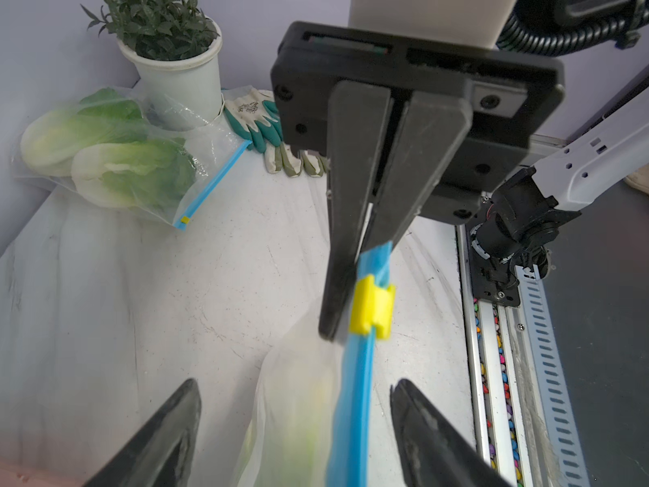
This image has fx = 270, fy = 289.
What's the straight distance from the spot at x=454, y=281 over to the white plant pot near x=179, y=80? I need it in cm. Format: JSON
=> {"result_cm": 55.8}
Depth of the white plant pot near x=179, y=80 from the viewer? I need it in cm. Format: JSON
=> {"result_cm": 43.9}
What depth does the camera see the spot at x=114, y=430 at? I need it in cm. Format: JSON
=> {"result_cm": 30.7}
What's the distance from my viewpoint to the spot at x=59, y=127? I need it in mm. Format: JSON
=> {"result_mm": 387}
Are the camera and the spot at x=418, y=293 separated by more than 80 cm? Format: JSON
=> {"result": false}
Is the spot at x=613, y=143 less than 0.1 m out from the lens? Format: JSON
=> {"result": false}
